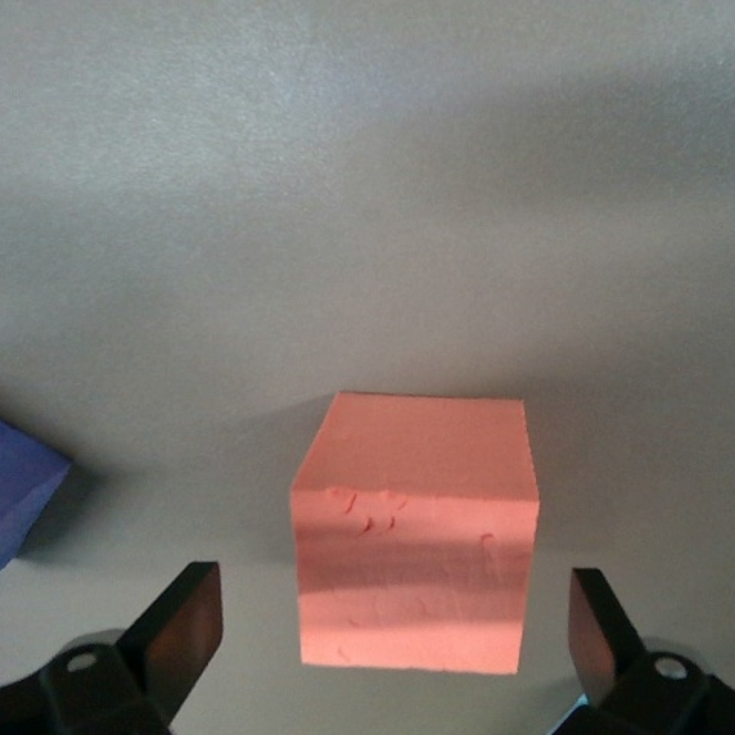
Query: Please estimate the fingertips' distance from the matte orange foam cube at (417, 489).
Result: 3.7 cm
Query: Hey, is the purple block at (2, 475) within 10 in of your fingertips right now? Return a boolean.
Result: true
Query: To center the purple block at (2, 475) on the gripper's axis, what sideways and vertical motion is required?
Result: left by 13.6 cm, up by 2.5 cm
